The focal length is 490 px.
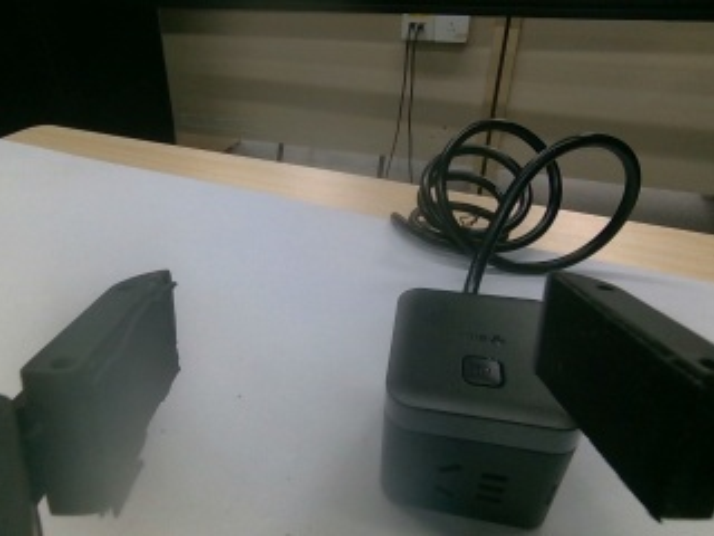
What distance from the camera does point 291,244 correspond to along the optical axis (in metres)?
0.325

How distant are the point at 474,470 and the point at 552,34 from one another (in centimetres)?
129.3

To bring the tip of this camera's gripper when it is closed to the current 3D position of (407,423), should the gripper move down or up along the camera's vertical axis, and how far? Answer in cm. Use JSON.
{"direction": "down", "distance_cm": 4.2}

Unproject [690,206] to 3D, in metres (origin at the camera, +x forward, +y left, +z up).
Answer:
(1.610, -1.037, 0.192)

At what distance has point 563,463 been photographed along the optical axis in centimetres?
15.2

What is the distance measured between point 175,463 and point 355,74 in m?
1.347

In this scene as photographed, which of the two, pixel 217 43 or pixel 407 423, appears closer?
pixel 407 423

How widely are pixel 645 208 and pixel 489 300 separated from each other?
1677 mm

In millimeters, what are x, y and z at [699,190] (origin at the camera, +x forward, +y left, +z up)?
(1315, -868, 197)

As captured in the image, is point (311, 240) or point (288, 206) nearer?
point (311, 240)

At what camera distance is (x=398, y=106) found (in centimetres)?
139.2

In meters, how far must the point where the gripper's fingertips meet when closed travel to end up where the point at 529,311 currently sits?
0.097

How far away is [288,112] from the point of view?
1.507m

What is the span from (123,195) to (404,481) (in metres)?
0.326

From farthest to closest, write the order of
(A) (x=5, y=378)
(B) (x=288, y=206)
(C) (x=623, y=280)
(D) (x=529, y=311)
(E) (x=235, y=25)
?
(E) (x=235, y=25), (B) (x=288, y=206), (C) (x=623, y=280), (A) (x=5, y=378), (D) (x=529, y=311)

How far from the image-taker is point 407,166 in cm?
148.7

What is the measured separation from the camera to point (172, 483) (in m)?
0.183

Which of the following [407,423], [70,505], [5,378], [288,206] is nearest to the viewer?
[70,505]

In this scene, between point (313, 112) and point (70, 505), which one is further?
point (313, 112)

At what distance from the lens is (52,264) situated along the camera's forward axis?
0.303 meters

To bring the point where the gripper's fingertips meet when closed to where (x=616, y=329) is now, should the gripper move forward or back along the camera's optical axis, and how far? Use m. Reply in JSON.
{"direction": "back", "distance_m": 0.029}

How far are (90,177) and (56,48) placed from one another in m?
0.777

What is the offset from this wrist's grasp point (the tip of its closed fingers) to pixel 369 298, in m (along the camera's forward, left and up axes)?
(0.166, -0.008, -0.011)

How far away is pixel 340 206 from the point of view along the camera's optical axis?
40.1 centimetres

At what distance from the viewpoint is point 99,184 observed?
398mm

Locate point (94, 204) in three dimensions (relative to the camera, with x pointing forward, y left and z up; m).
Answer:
(0.372, 0.211, 0.051)

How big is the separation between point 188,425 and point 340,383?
70 millimetres
